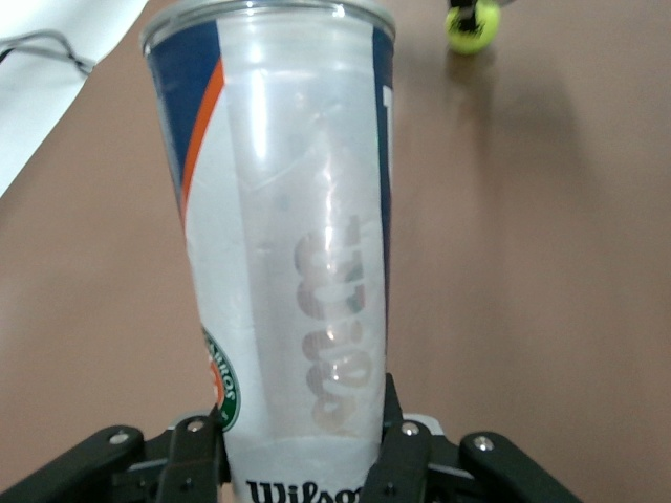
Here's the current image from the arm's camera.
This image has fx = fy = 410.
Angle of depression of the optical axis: 58°
